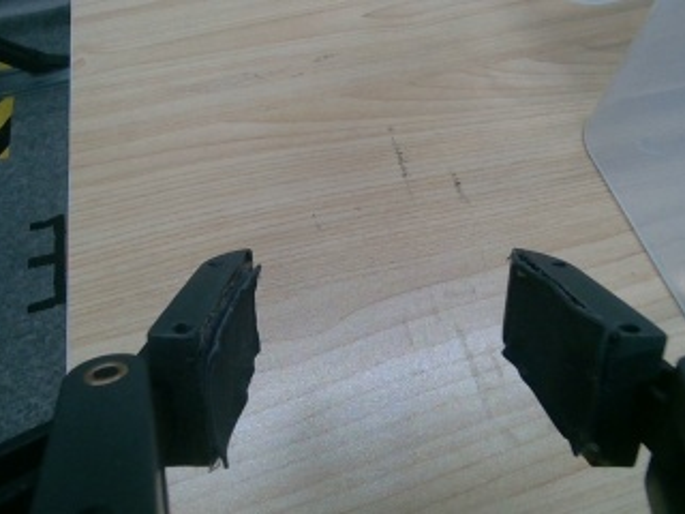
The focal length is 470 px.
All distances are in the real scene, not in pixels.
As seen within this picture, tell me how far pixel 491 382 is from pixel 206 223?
0.428 ft

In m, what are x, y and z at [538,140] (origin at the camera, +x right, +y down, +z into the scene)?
(0.090, -0.053, 0.214)

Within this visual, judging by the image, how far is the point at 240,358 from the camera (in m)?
0.09

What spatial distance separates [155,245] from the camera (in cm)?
19.5

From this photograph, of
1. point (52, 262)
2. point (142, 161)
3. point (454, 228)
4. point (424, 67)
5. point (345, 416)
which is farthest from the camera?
point (52, 262)

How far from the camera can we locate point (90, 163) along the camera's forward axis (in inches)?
8.48

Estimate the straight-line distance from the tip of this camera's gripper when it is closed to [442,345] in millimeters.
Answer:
71

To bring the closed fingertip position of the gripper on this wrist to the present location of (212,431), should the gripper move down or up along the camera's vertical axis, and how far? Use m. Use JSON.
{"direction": "down", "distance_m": 0.020}

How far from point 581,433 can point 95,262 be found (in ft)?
0.61

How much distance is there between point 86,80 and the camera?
239 mm

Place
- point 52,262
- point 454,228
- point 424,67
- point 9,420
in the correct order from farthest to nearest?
point 52,262 → point 9,420 → point 424,67 → point 454,228

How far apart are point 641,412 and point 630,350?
1.2 centimetres

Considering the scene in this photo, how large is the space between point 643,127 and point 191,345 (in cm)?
18.4

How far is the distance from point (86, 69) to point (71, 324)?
144 millimetres

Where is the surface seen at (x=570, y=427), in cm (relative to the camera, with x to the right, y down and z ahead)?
(4.0, 3.0, 8.2)

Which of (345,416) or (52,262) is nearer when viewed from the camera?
(345,416)

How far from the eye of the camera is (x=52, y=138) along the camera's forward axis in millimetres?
991

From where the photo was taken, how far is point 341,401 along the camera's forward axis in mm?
165

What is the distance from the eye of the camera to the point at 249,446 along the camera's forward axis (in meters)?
0.16

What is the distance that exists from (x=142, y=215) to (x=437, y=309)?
5.22 inches

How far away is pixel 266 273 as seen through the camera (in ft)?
0.62

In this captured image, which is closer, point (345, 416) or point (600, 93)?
point (345, 416)

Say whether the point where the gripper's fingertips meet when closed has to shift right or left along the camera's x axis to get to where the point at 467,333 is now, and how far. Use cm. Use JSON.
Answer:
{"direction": "right", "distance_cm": 3.9}

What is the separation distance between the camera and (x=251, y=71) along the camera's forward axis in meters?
0.24

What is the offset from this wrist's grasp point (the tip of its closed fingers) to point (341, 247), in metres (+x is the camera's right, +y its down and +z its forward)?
(-0.008, -0.011, 0.079)

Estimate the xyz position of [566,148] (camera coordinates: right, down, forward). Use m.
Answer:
(0.101, -0.049, 0.211)
